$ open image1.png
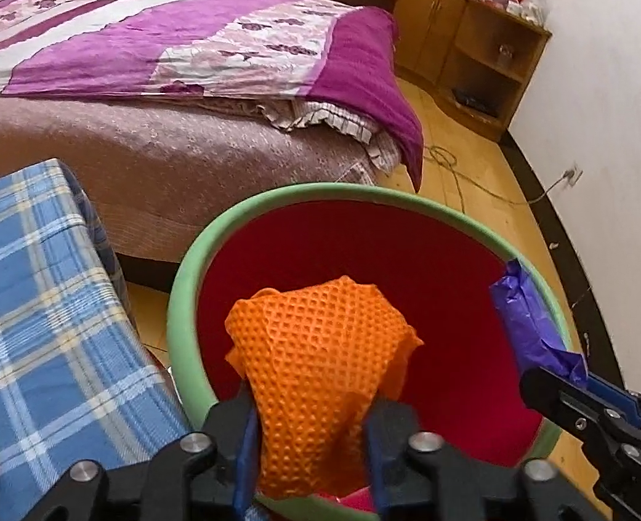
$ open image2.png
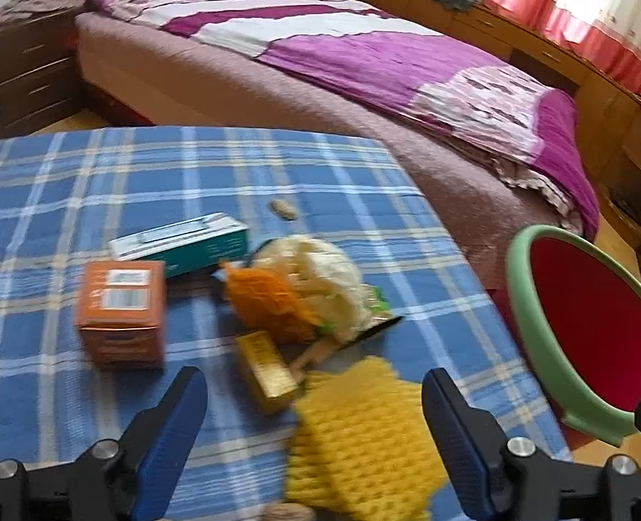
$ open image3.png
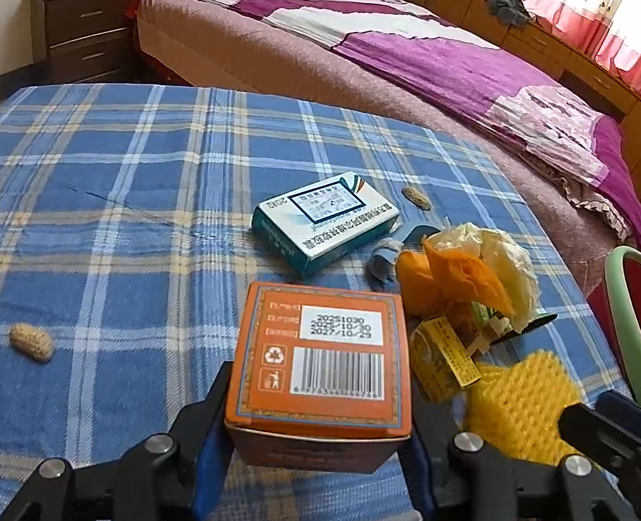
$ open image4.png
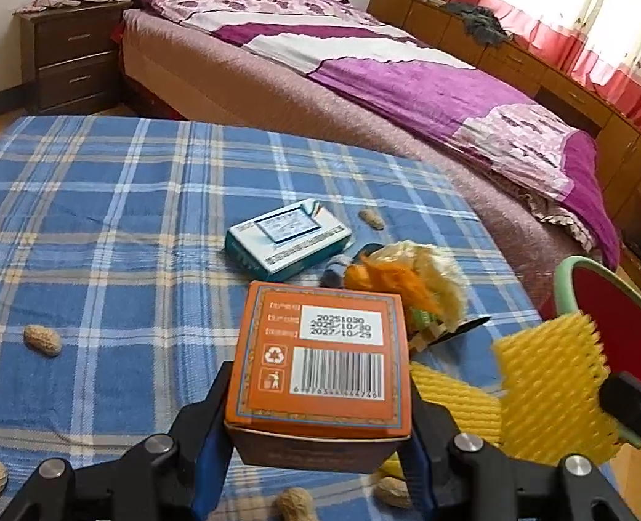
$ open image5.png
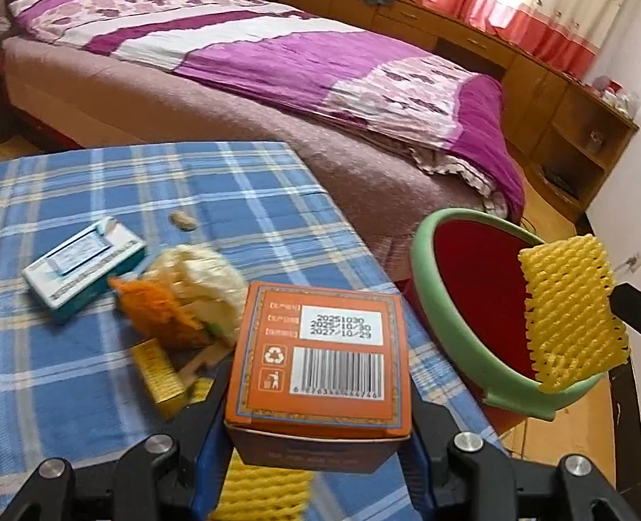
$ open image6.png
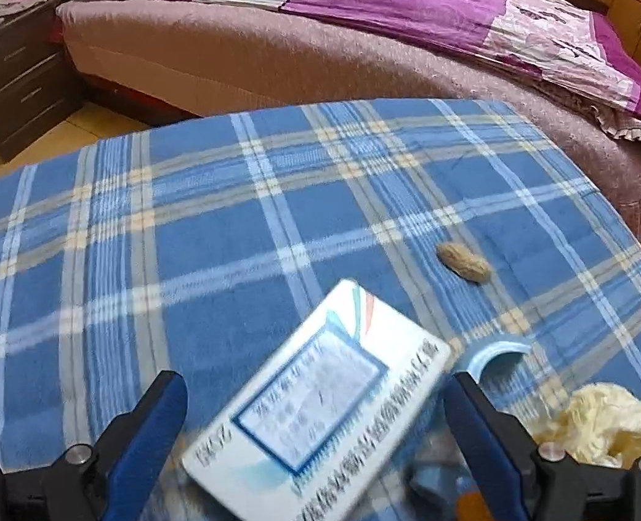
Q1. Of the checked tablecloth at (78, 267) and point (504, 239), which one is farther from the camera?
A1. point (504, 239)

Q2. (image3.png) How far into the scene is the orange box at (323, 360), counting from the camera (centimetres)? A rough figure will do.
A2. 9

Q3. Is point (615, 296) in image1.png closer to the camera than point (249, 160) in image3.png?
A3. No.

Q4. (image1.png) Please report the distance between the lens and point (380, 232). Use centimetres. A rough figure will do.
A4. 31

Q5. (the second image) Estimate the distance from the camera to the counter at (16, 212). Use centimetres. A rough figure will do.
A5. 25

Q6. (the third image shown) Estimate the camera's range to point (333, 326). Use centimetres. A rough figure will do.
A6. 10

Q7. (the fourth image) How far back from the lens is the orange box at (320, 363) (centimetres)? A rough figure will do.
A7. 9

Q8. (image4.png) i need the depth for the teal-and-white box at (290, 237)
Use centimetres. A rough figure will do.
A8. 28

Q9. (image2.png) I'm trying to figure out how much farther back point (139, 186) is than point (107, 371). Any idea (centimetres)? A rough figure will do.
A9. 12

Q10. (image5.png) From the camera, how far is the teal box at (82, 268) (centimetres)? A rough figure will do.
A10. 23

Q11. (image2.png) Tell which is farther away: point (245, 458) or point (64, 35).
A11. point (64, 35)

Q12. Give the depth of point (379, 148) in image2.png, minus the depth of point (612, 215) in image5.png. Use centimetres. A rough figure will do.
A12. -119

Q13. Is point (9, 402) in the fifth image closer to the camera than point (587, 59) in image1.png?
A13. Yes.

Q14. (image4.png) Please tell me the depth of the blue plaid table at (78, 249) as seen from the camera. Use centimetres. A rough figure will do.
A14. 23

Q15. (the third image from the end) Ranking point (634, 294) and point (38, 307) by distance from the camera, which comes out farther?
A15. point (634, 294)

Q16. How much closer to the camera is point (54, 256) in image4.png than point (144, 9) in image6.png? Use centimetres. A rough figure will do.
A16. 58

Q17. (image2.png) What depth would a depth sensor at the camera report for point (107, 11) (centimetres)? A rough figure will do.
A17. 113

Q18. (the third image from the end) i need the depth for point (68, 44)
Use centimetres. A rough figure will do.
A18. 109

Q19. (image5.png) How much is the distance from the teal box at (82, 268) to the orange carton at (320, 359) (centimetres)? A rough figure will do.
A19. 22

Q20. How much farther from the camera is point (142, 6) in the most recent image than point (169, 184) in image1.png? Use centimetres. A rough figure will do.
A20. 22

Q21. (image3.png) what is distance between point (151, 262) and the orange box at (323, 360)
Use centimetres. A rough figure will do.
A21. 14

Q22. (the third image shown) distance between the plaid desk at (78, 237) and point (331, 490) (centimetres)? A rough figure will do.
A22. 19

